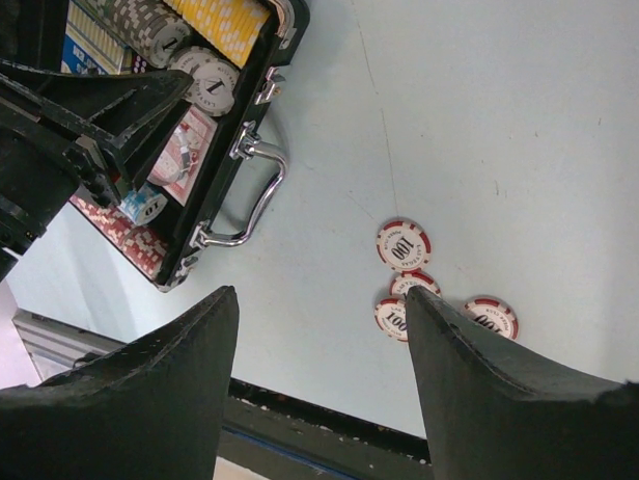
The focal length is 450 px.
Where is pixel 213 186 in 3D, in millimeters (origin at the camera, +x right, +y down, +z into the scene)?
(-82, -41, 344)

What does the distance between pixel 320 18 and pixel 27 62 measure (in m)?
0.273

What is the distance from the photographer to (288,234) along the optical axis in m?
0.371

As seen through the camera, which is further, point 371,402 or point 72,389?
point 371,402

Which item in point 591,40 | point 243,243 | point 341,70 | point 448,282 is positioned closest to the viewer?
point 591,40

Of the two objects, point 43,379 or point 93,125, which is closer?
point 93,125

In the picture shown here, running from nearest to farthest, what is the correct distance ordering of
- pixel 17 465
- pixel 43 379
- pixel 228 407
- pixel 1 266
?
pixel 17 465, pixel 1 266, pixel 228 407, pixel 43 379

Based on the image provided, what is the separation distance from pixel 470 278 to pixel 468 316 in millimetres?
29

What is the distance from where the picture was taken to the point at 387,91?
11.08 inches

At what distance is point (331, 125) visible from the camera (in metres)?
0.311

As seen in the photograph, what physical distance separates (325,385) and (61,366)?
1.780 feet

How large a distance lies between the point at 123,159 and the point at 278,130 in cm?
11.4

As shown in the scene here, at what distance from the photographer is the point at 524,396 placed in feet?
0.198

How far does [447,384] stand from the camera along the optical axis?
0.097 m

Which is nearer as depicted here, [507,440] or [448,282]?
[507,440]

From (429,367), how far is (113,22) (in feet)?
1.046

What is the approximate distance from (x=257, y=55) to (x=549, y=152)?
18.0 cm

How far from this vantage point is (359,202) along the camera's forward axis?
325mm

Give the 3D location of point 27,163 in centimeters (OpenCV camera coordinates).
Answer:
(-16.5, -4.3, 25.1)

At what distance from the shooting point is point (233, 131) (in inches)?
12.32

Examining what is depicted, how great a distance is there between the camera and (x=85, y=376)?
0.076m

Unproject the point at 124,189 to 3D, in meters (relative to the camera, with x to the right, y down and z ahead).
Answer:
(-0.129, -0.033, 0.297)

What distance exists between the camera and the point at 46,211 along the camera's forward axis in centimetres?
26.3
